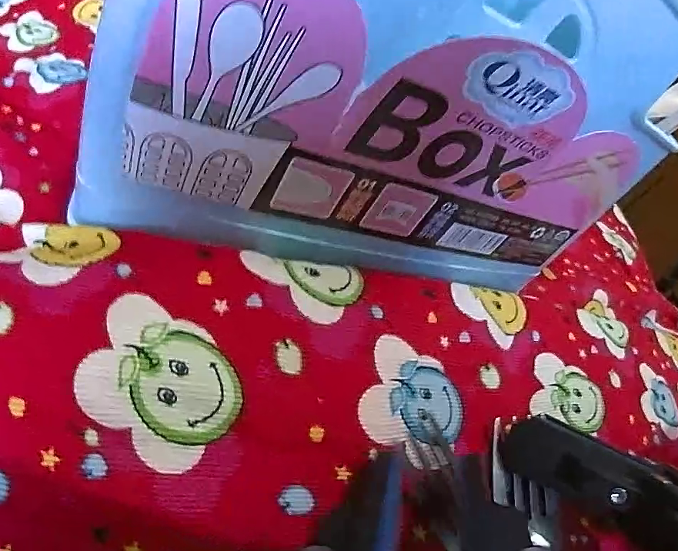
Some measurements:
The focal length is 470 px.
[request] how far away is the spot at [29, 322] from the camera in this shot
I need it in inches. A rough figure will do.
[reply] 4 in
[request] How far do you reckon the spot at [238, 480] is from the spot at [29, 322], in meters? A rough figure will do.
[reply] 0.06 m
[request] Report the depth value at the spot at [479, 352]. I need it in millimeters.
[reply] 157 mm
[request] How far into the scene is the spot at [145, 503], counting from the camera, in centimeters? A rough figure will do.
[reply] 9 cm
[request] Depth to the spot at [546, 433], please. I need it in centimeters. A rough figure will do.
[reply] 13 cm
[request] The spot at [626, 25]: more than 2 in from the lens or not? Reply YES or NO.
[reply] YES
